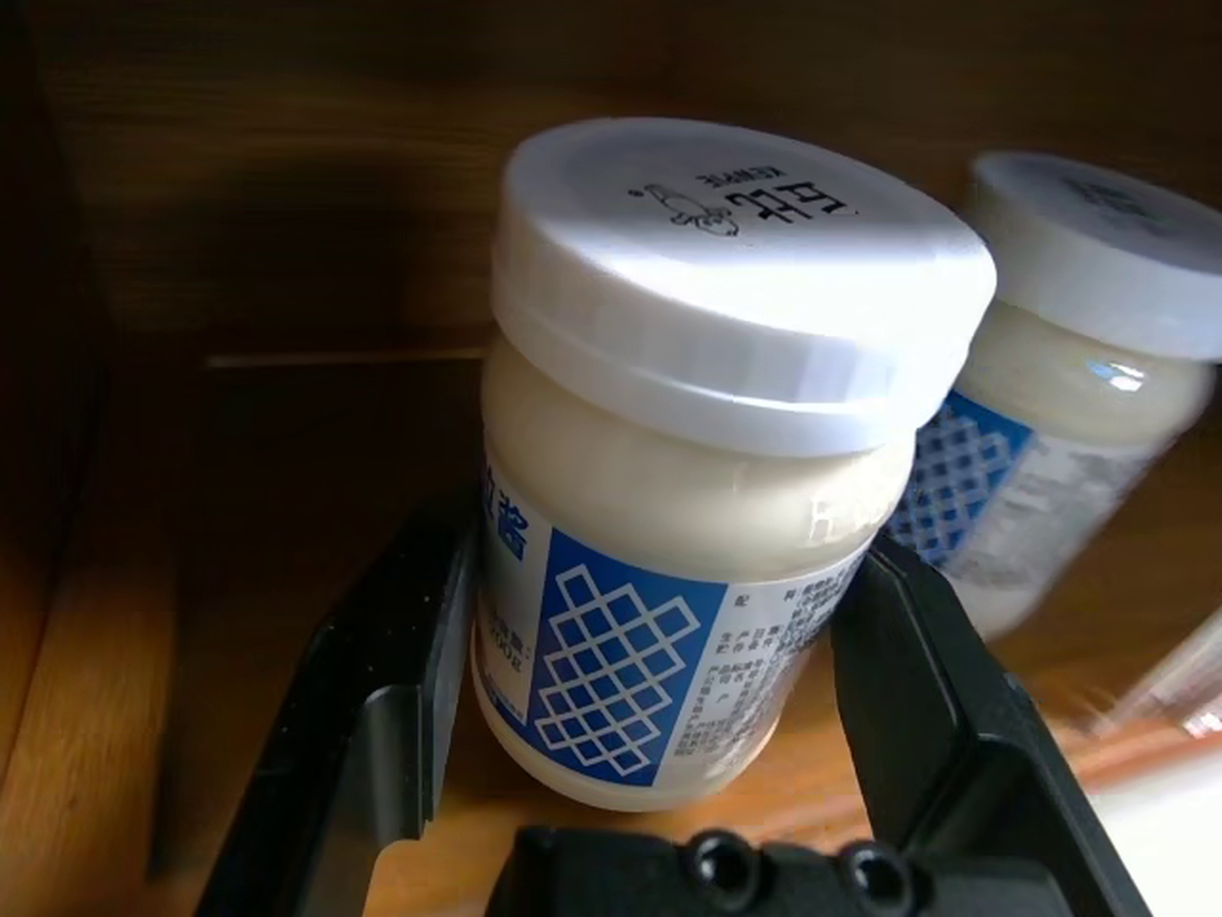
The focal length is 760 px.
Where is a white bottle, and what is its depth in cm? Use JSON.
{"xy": [736, 310], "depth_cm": 6.0}
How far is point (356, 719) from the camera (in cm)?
6.5
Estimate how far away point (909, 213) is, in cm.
8.2
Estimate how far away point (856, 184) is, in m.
0.087
